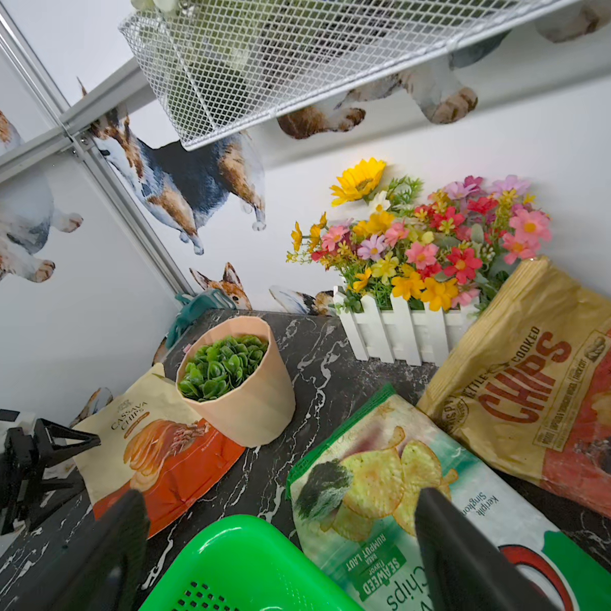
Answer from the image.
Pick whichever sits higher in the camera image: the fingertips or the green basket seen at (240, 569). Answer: the fingertips
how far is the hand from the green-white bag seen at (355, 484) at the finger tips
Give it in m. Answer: 0.295 meters
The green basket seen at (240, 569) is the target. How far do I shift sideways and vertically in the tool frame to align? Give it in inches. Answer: 1.5 inches to the left, 9.5 inches down
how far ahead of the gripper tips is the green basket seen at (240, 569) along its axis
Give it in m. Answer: 0.113 meters
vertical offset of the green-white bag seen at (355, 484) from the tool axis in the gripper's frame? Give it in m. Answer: 0.222 meters down
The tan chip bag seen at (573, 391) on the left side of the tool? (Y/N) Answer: N
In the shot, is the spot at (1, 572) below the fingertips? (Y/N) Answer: Y
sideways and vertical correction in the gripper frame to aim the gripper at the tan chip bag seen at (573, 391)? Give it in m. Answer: 0.292 meters to the right, 0.135 meters down
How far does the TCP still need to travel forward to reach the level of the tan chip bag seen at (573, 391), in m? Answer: 0.215 meters
